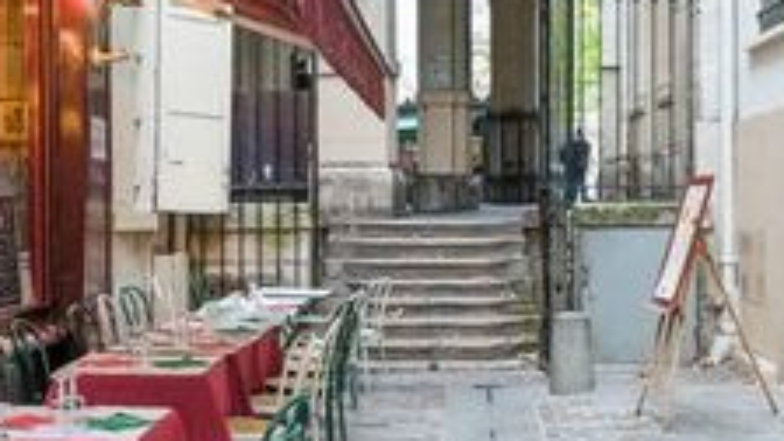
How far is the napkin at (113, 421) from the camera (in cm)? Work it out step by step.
Edge pixels: (84, 425), (152, 418)
Real size ≈ 23.9 cm
Size in pixels = √((152 − 84)² + (425 − 418)²) = 68 px
Focal length ≈ 1350 px
Depth = focal length × real size / size in pixels = 1350 × 23.9 / 68 = 474.5 cm
